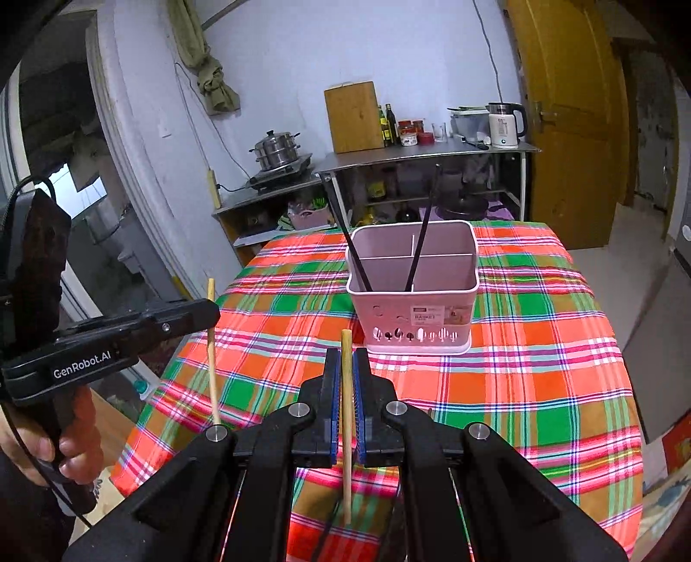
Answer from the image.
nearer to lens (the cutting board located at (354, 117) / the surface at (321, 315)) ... The surface at (321, 315).
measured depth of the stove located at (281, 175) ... 51 inches.
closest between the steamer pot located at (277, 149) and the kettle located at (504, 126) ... The kettle.
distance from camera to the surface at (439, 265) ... 12 inches.
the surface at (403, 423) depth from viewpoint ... 3 inches.
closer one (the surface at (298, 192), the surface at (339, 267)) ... The surface at (339, 267).
